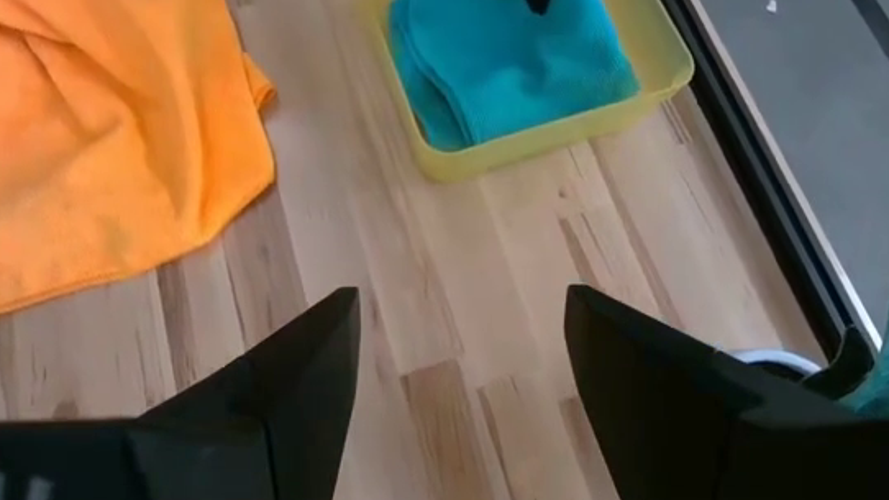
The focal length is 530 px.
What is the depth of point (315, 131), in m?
0.377
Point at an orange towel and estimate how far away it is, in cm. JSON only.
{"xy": [77, 90], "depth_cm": 35.3}
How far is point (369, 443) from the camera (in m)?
0.319
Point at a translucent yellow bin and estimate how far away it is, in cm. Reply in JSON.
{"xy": [446, 166], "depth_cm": 35.4}
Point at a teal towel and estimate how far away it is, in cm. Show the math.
Position in the image: (504, 69)
Endpoints: (399, 71), (603, 9)
Span in pixels = sqrt((603 - 399)**2 + (71 - 9)**2) = 213 px
Actual span ~ 15.5 cm
Distance = focal length * actual span / span in pixels = 530 * 15.5 / 213 = 38.6 cm
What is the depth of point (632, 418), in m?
0.079
